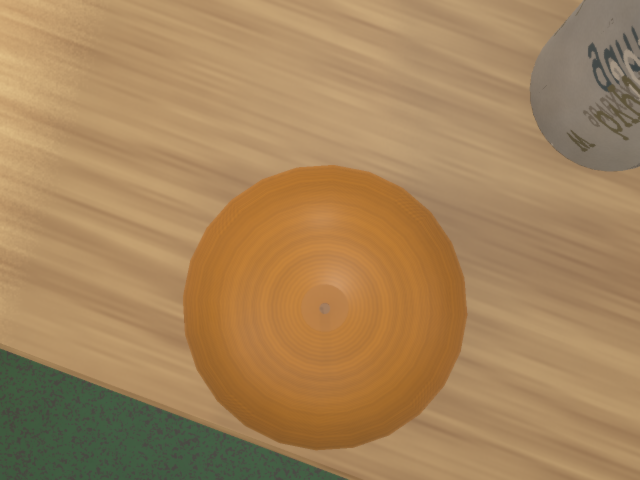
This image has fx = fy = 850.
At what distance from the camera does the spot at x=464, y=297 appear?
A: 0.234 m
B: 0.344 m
A
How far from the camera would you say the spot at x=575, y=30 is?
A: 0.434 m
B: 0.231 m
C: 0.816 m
B
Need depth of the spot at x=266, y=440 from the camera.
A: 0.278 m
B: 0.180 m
A
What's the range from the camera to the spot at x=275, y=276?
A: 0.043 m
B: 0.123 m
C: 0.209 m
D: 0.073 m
C
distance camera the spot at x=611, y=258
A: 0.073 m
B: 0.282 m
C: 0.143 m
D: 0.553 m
B
